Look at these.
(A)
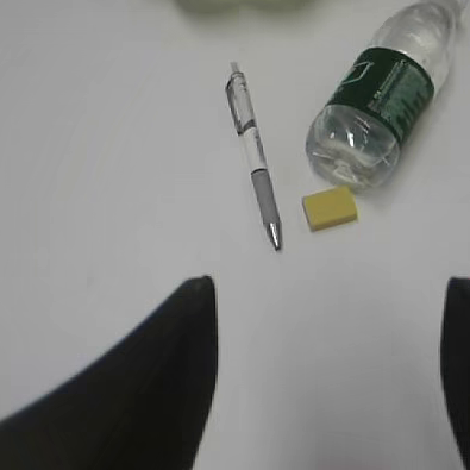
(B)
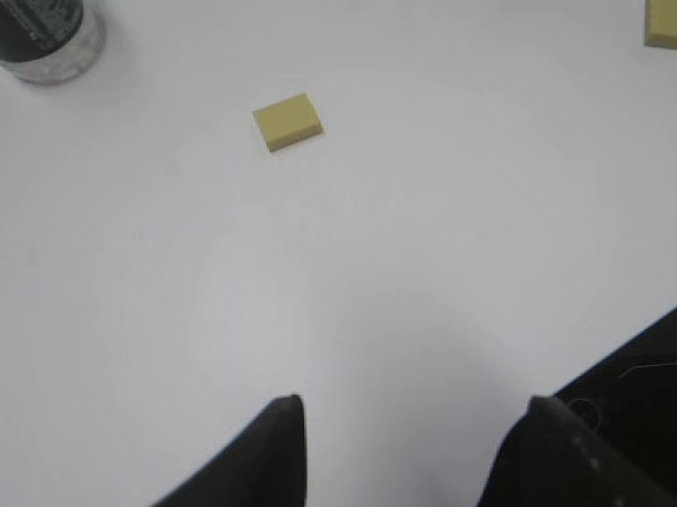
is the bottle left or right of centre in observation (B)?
Left.

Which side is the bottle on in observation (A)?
Right.

